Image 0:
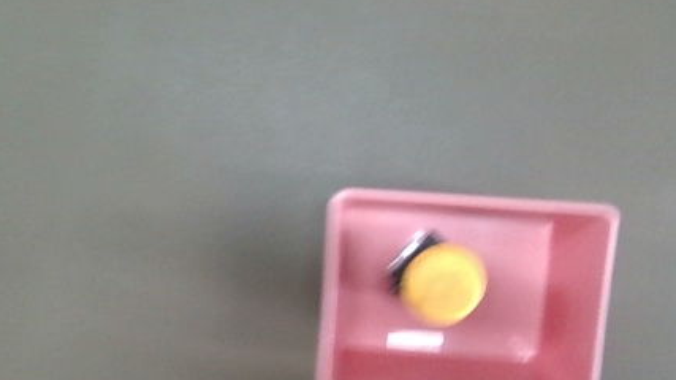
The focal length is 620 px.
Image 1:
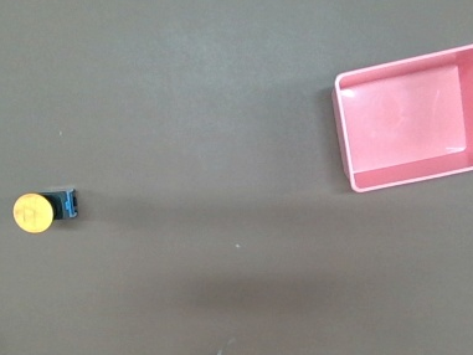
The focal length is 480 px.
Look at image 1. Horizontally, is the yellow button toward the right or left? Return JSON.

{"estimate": "left"}

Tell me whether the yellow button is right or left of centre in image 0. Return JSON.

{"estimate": "right"}

